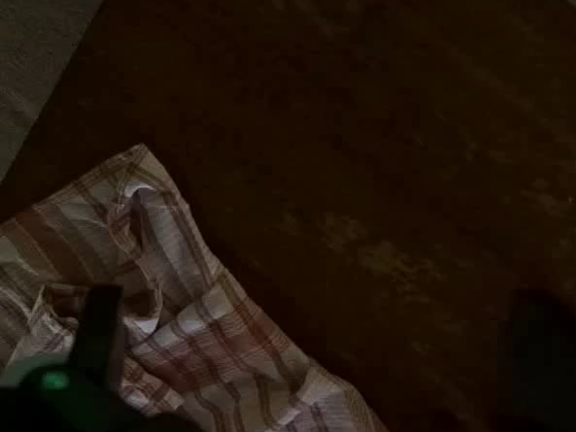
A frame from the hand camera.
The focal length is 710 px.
Now find how far the cloth at [249, 360] is from point [194, 179]. Answer in inches. No need to be exact. Leave out the unit.
6
what depth is the cloth at [249, 360] at
Answer in inches. No need to be exact. Leave out the unit.
24
Depth reading at point [194, 179]? Answer in inches. No need to be exact. Leave out the unit.
23
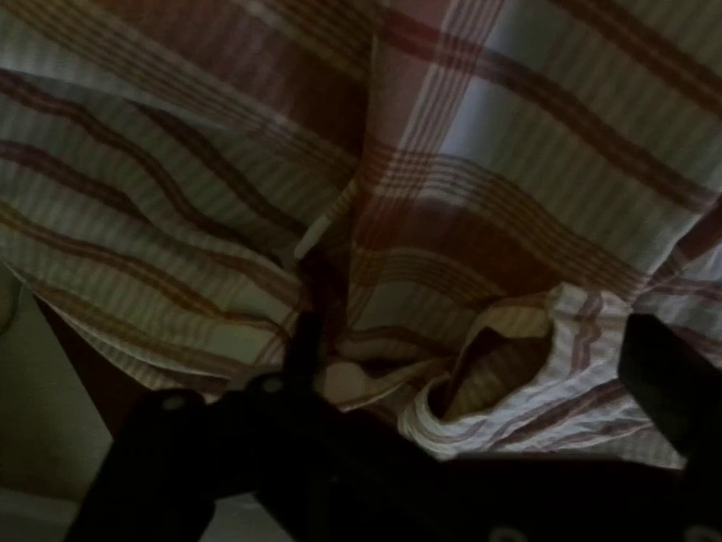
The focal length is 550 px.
Now find how far point [381, 130] is from point [540, 277]. Answer in inches. No need to be exact. Leave out the unit.
4
what depth is point [381, 130] at
Answer in inches. No need to be exact. Leave out the unit.
7
Depth reading at the cloth at [544, 113]? Answer in inches. No need to be exact. Leave out the unit.
7
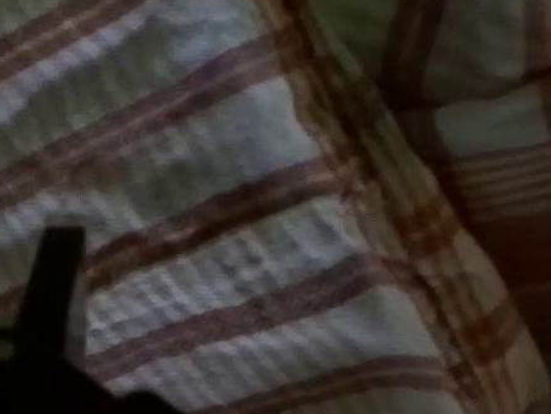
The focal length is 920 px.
Now find how far point [221, 320] is from point [120, 347]. Answer in inches. No need to be exact. Leave out the unit.
1
what depth is point [120, 347] at
Answer in inches. No need to be exact. Leave out the unit.
9
Depth reading at point [229, 294]? Answer in inches. No need to be exact. Leave out the unit.
8
